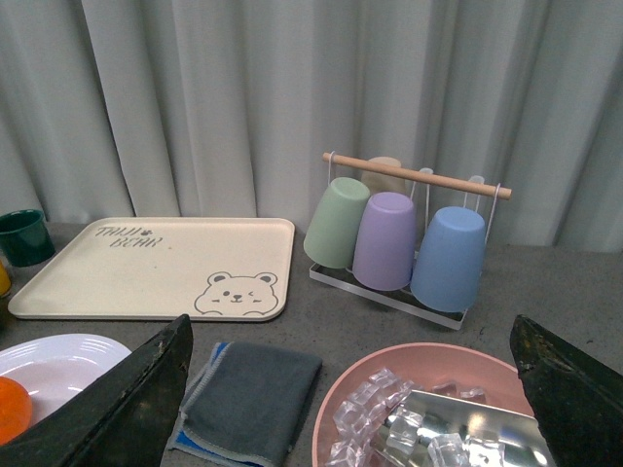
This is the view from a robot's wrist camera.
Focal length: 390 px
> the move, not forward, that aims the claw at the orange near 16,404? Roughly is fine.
288 millimetres to the left and 248 millimetres down
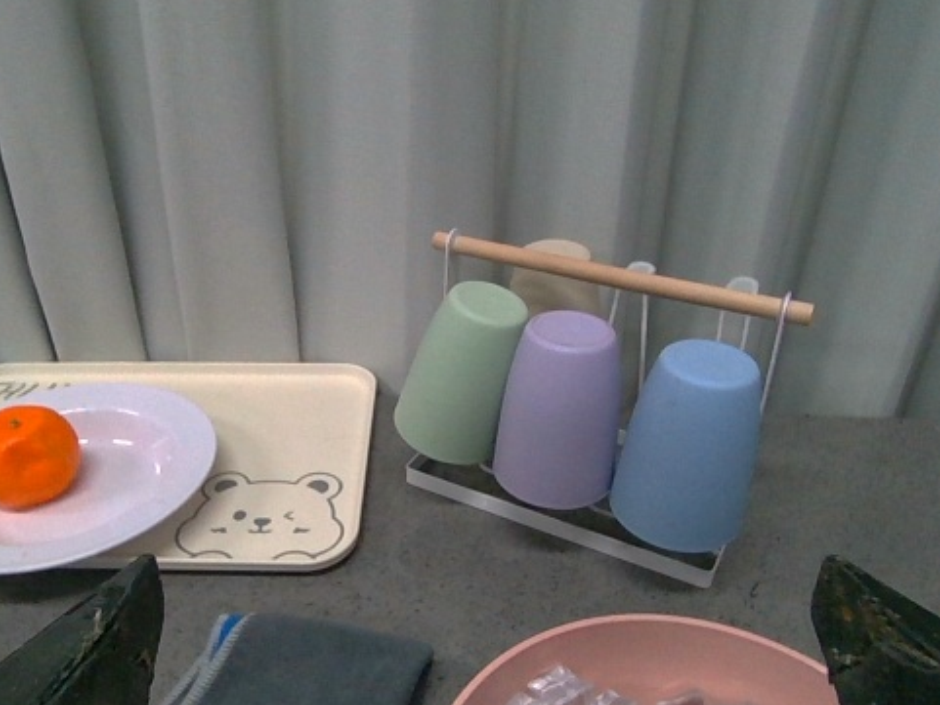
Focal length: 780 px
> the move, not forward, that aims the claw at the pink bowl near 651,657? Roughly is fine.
100 millimetres to the right and 202 millimetres down
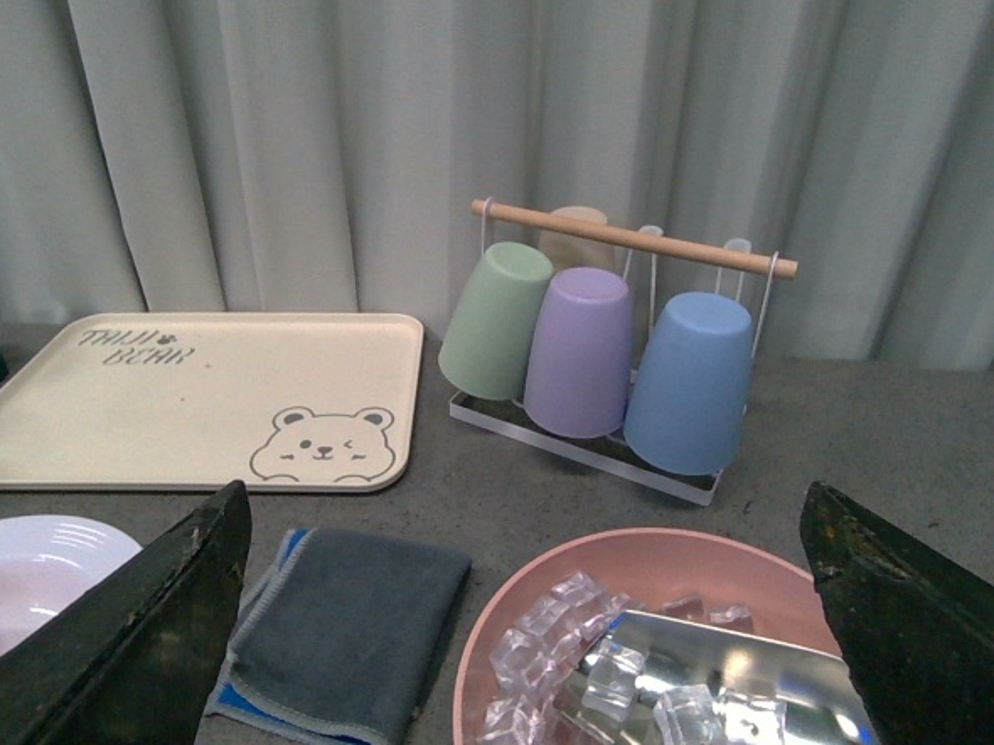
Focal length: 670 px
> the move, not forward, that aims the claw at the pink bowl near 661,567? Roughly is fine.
98 millimetres to the right and 203 millimetres down
